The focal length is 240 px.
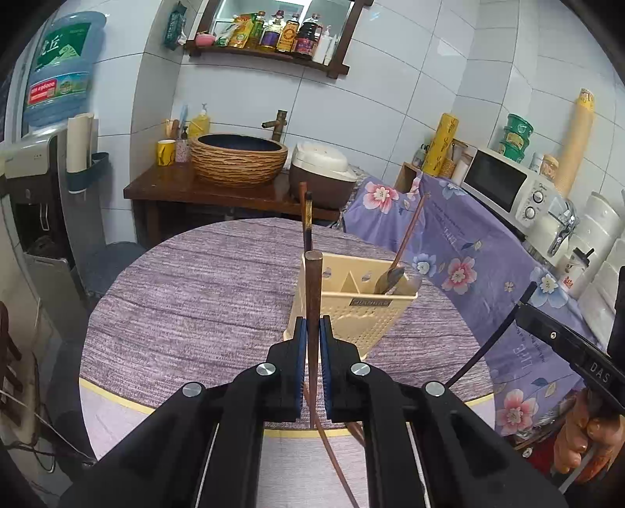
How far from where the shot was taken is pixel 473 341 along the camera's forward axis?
1.483 ft

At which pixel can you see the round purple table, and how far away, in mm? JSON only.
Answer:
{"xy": [188, 297], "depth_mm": 363}

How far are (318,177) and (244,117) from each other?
57.7cm

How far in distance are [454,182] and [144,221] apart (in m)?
1.420

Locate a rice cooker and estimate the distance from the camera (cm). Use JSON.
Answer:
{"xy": [320, 172], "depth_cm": 70.8}

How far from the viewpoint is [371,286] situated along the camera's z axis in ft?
1.105

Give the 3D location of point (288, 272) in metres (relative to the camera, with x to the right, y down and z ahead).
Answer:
(-0.050, 0.021, 0.486)

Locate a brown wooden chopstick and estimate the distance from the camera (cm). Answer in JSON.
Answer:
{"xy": [313, 285], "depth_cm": 10.8}

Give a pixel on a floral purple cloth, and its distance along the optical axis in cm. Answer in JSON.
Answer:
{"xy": [469, 250], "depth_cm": 77.5}

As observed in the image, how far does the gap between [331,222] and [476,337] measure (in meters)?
0.670

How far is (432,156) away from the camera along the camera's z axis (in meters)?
1.028

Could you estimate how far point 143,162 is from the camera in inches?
27.83

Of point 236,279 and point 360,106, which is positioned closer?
point 236,279

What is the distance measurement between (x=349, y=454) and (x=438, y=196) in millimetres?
1066

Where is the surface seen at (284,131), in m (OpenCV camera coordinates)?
(-0.140, -0.629, 1.026)

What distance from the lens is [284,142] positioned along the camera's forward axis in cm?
106.6

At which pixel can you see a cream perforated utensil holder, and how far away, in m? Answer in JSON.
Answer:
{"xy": [352, 309], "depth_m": 0.263}

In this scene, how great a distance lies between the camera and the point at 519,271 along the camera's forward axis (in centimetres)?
57.3

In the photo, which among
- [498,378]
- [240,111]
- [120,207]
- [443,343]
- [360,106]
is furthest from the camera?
[360,106]

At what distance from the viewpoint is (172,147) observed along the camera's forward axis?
80.1 centimetres

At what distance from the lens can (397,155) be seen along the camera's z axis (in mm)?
1207

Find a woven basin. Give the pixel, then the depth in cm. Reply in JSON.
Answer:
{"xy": [238, 160], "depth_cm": 68.4}

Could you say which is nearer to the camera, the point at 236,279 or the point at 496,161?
the point at 236,279
